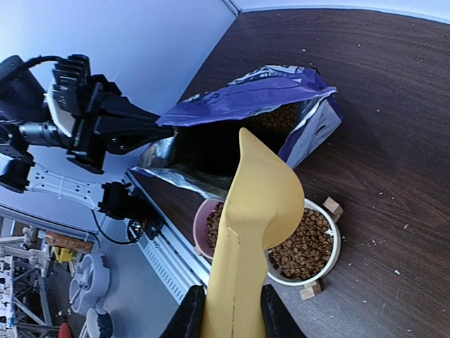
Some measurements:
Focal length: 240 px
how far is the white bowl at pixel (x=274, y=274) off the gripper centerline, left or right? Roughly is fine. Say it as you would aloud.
three inches to the right
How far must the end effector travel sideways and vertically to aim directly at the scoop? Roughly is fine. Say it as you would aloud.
one inch to the right, then one inch up
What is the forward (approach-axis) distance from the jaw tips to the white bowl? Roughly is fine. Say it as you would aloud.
seven inches
